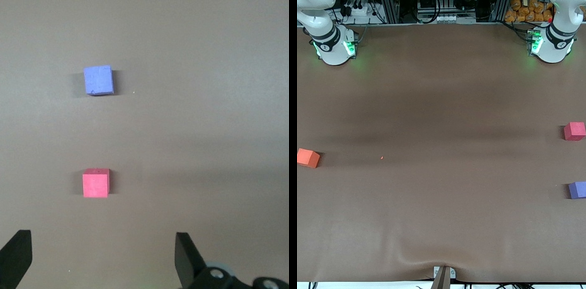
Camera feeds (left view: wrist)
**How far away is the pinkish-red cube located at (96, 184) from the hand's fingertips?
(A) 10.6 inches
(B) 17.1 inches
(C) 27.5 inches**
(B) 17.1 inches

